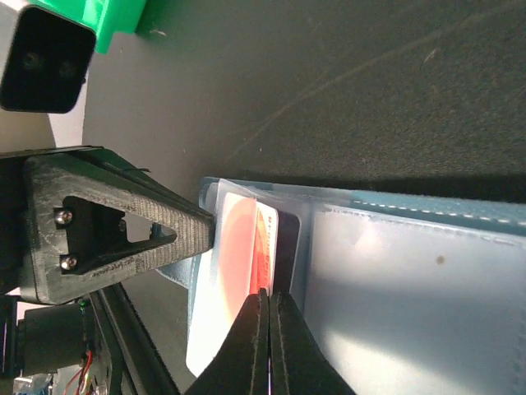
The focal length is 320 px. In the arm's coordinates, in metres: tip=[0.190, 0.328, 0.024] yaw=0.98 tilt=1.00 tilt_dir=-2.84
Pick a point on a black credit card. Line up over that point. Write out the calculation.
Black credit card: at (288, 222)
Going straight down, the gripper lands at: (310, 302)
Error right in the image ≈ -0.003 m
Error up in the image ≈ 0.027 m
Image right, in the arm's axes = (cos(yaw), sin(yaw)) = (cos(0.98), sin(0.98)) = (0.557, 0.830)
Image up, in the arm's axes = (-sin(yaw), cos(yaw)) = (-0.830, 0.557)
Move = error right · image right + error up · image up = -0.003 · (0.557, 0.830) + 0.027 · (-0.830, 0.557) = (-0.024, 0.013) m
Goal = tip + move = (0.190, 0.328) + (-0.024, 0.013) = (0.166, 0.341) m
Distance to move = √((-0.024)² + 0.013²) = 0.027 m
Lined up to begin with (within 0.02 m)? 0.027 ≥ 0.02, so no
